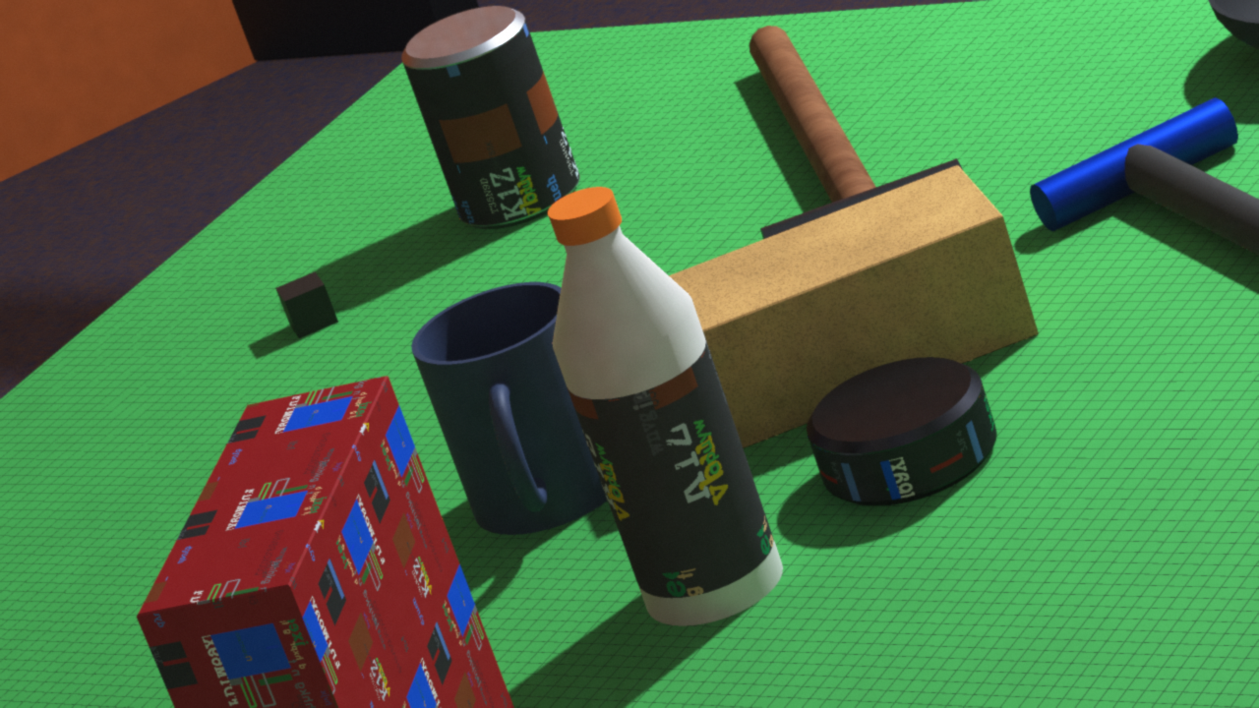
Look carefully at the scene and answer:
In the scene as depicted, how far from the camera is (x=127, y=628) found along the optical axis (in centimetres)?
200.7

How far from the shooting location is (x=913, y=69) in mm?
2340

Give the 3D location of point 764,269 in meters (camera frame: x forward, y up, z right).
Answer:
(1.984, 0.041, 0.066)

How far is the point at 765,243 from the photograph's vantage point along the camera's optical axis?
2.01 meters

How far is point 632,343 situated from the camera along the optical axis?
1768 millimetres

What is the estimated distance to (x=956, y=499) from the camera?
6.092 ft

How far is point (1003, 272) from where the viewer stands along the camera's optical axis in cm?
196.5

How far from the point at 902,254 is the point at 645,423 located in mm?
224

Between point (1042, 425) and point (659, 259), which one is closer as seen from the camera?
point (1042, 425)

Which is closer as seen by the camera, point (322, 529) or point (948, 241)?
point (322, 529)

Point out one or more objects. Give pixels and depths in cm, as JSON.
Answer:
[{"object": "hammer", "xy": [1159, 177], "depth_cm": 204.6}, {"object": "can", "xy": [491, 117], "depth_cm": 228.5}]

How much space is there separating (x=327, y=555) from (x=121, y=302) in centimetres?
86.0

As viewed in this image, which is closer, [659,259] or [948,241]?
[948,241]

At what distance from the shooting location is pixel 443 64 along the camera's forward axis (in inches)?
89.50

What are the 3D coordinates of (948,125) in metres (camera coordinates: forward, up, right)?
(2.250, 0.127, 0.177)

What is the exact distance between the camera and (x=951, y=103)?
227.6 centimetres

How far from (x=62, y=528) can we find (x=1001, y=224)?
0.54 m

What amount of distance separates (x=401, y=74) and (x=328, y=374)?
0.44 m
